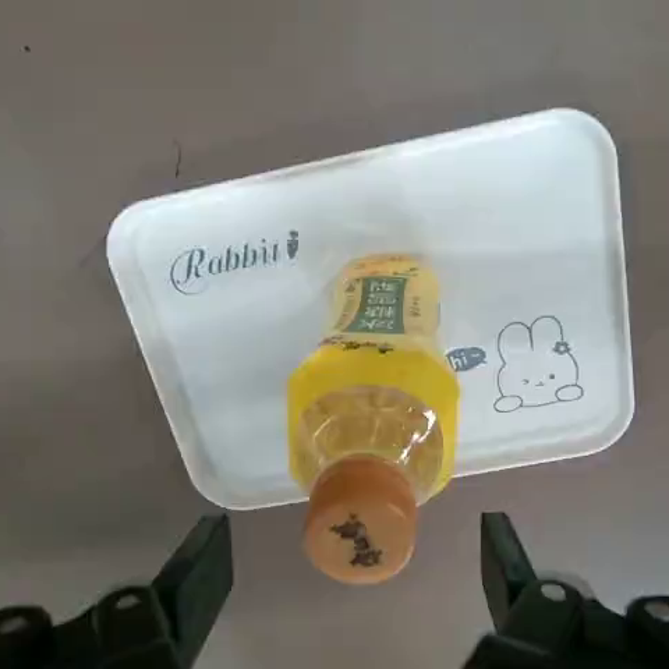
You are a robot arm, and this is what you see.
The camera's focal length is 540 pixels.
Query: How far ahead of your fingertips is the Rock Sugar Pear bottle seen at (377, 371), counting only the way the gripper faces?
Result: 1.0 in
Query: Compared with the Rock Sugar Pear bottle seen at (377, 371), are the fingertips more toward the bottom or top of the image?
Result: bottom
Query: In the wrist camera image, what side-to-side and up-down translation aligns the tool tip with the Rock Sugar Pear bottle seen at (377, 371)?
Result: right 0.2 in, up 1.6 in
